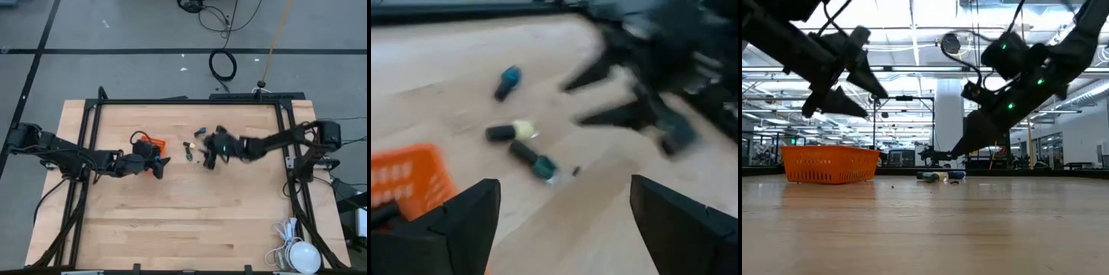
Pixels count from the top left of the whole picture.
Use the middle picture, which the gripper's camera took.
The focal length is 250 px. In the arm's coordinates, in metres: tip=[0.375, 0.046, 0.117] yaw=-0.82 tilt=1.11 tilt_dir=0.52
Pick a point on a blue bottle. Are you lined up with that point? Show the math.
Blue bottle: at (509, 76)
Going straight down, the gripper lands at: (489, 259)
Offset right in the image ≈ -0.009 m (measured parallel to the ground, though from here the point appears right of the landing spot)
Offset up in the image ≈ 0.218 m
Image right, in the arm's axes = (cos(yaw), sin(yaw)) = (cos(-0.82), sin(-0.82)) = (0.682, -0.731)
Image up, in the arm's axes = (-sin(yaw), cos(yaw)) = (0.731, 0.682)
Move = offset right × image right + offset up × image up = -0.009 × (0.682, -0.731) + 0.218 × (0.731, 0.682) = (0.153, 0.155) m
Target = tip + move = (0.375, 0.046) + (0.153, 0.155) = (0.528, 0.201) m
Distance to move = √(0.153² + 0.155²) = 0.218 m
Lined up (within 0.02 m)? 0.218 ≥ 0.02, so no
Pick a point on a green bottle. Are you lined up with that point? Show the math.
Green bottle: at (541, 166)
Going straight down, the gripper lands at: (489, 259)
Offset right in the image ≈ 0.038 m
Offset up in the image ≈ 0.090 m
Image right, in the arm's axes = (cos(yaw), sin(yaw)) = (cos(-0.82), sin(-0.82)) = (0.682, -0.731)
Image up, in the arm's axes = (-sin(yaw), cos(yaw)) = (0.731, 0.682)
Move = offset right × image right + offset up × image up = 0.038 × (0.682, -0.731) + 0.090 × (0.731, 0.682) = (0.092, 0.034) m
Target = tip + move = (0.375, 0.046) + (0.092, 0.034) = (0.467, 0.080) m
Distance to move = √(0.092² + 0.034²) = 0.098 m
Lined up (within 0.02 m)? 0.098 ≥ 0.02, so no
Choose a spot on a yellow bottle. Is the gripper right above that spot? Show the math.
Yellow bottle: at (521, 130)
Going straight down, the gripper lands at: (489, 259)
Offset right in the image ≈ 0.013 m
Offset up in the image ≈ 0.131 m
Image right, in the arm's axes = (cos(yaw), sin(yaw)) = (cos(-0.82), sin(-0.82)) = (0.682, -0.731)
Image up, in the arm's axes = (-sin(yaw), cos(yaw)) = (0.731, 0.682)
Move = offset right × image right + offset up × image up = 0.013 × (0.682, -0.731) + 0.131 × (0.731, 0.682) = (0.105, 0.080) m
Target = tip + move = (0.375, 0.046) + (0.105, 0.080) = (0.480, 0.126) m
Distance to move = √(0.105² + 0.080²) = 0.132 m
Lined up (within 0.02 m)? 0.132 ≥ 0.02, so no
